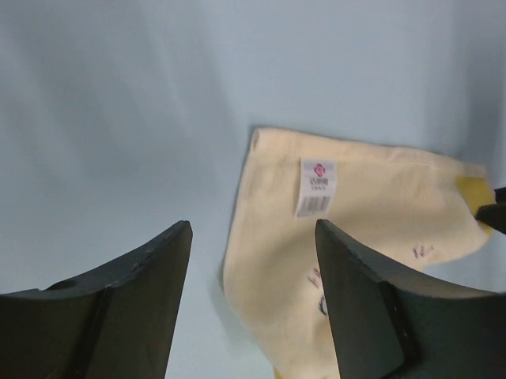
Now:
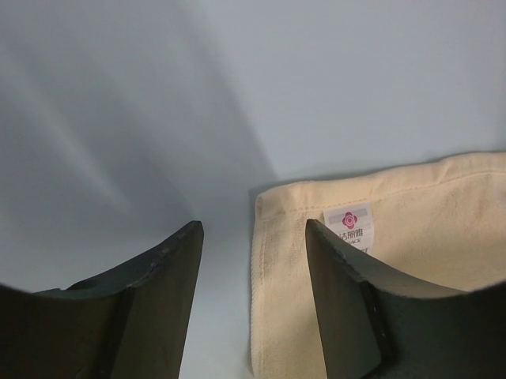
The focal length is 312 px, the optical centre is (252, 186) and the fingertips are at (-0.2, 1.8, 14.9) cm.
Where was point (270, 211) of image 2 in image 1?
[262, 146]
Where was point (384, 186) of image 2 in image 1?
[348, 152]
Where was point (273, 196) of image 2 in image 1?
[267, 134]
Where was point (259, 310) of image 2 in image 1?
[239, 228]
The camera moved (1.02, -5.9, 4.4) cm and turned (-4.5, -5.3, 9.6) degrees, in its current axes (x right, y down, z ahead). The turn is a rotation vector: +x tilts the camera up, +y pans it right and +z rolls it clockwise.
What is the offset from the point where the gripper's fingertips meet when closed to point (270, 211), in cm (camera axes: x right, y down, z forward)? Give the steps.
In image 1: (262, 146)
Lens distortion: small
Without the rotation = (262, 146) rotated by (4.5, 5.3, -9.6) degrees = (282, 117)
Disparity in y = 117 − 211 = -94 px
Pixels from centre = 117 − 186 = -69 px
Depth = (focal length × move down − pixels from centre × move ahead) ÷ disparity = (312 × (-5.9) − (-69) × 4.4) ÷ (-94) = (-1840.8 − (-303.6)) ÷ (-94) = -1537.2 ÷ (-94) = 16.4 cm
Right of the camera = (x − centre x) × depth ÷ focal length = (270 − 252) × 16.4 ÷ 312 = 0.9 cm
Down from the camera = (y − centre y) × depth ÷ focal length = (211 − 186) × 16.4 ÷ 312 = 1.3 cm
From the fingertips = (right, down, depth) − fingertips = (0.9, 1.3, 16.4) − (-0.2, 1.8, 14.9) = (1.1, -0.5, 1.5) cm
Between the fingers? maybe
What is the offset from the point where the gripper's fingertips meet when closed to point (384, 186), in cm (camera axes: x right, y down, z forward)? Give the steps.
In image 1: (348, 152)
Lens distortion: small
Without the rotation = (348, 152) rotated by (4.5, 5.3, -9.6) degrees = (373, 107)
Disparity in y = 107 − 186 = -79 px
Pixels from centre = 107 − 186 = -79 px
Depth = (focal length × move down − pixels from centre × move ahead) ÷ disparity = (312 × (-5.9) − (-79) × 4.4) ÷ (-79) = (-1840.8 − (-347.6)) ÷ (-79) = -1493.2 ÷ (-79) = 18.9 cm
Right of the camera = (x − centre x) × depth ÷ focal length = (384 − 252) × 18.9 ÷ 312 = 8.0 cm
Down from the camera = (y − centre y) × depth ÷ focal length = (186 − 186) × 18.9 ÷ 312 = 0.0 cm
From the fingertips = (right, down, depth) − fingertips = (8.0, 0.0, 18.9) − (-0.2, 1.8, 14.9) = (8.2, -1.8, 4.0) cm
Between the fingers? no
